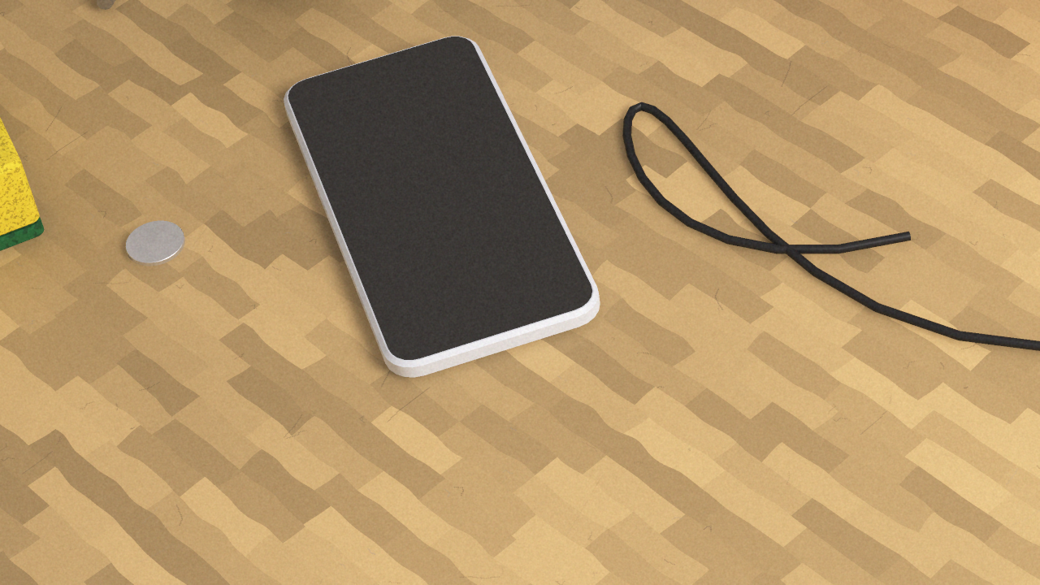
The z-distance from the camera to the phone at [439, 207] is 94.0 cm.
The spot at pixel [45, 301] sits 94.2 cm from the camera.
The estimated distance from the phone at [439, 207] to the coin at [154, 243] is 10.4 cm.
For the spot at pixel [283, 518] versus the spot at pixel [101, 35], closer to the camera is the spot at pixel [283, 518].
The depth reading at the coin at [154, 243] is 95.3 cm.
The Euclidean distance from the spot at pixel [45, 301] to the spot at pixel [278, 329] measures 8.9 cm.
